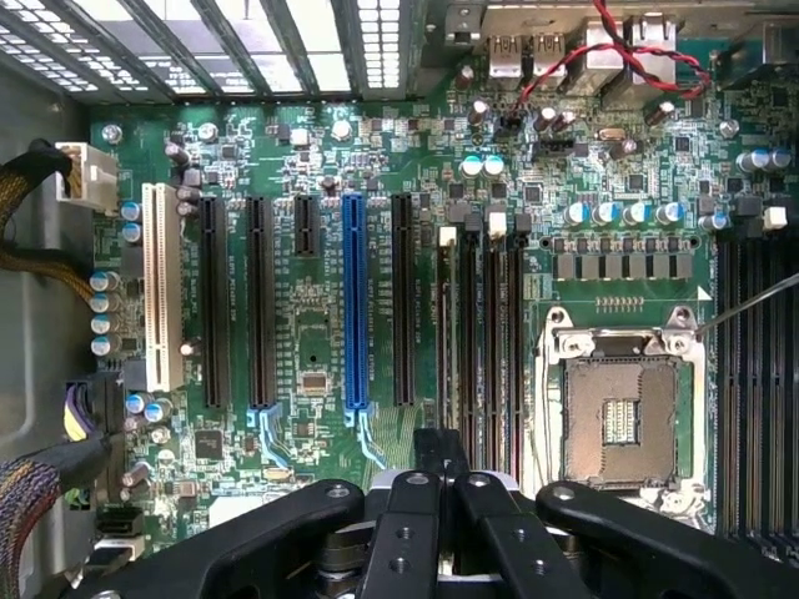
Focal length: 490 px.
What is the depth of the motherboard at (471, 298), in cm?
21.4
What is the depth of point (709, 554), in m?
0.081
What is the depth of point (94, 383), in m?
0.195
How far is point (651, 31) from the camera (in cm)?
18.4
